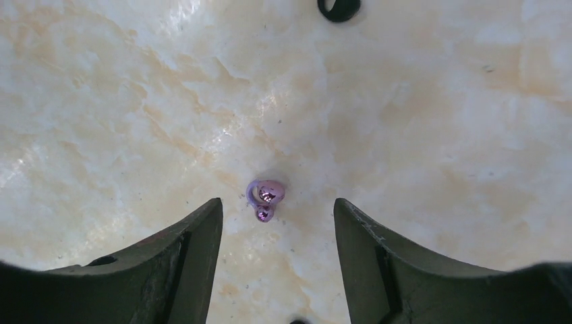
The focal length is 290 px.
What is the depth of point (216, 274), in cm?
22.1
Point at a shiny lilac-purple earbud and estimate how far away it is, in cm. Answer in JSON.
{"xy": [270, 192], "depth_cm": 19.3}
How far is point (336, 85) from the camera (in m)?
0.18
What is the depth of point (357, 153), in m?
0.19
